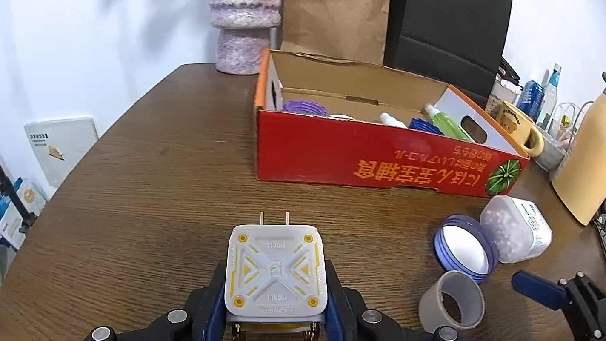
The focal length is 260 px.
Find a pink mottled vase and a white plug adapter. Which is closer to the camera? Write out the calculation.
Pink mottled vase: pixel (244, 10), depth ~ 35.2 cm
White plug adapter: pixel (276, 269), depth ~ 9.8 cm
Depths: 9.8 < 35.2
Answer: white plug adapter
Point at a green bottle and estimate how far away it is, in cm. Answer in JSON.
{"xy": [446, 122], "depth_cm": 32.6}
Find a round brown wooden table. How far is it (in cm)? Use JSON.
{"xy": [140, 167], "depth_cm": 24.0}
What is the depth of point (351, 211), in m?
0.215
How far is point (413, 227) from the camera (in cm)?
20.7
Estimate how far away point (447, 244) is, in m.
0.188
